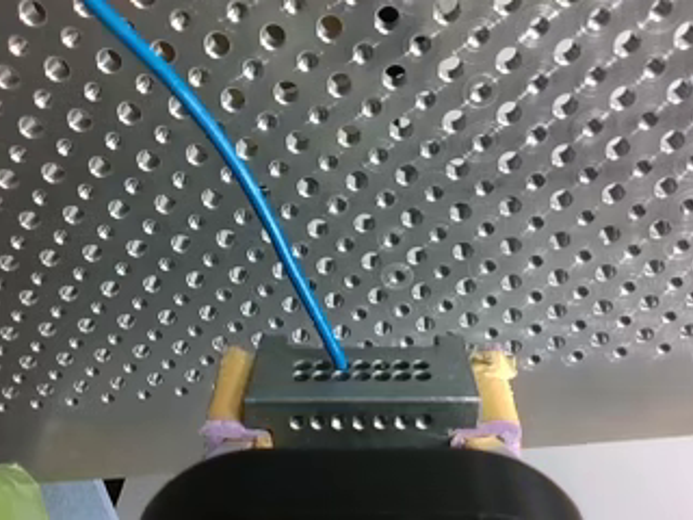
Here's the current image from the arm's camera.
As for point (x=639, y=55) and the grey connector at (x=360, y=401), the farther away is point (x=639, y=55).
As for point (x=202, y=37) and point (x=596, y=274), the farther away is point (x=596, y=274).
As for point (x=499, y=126) and point (x=321, y=265), the farther away is point (x=321, y=265).
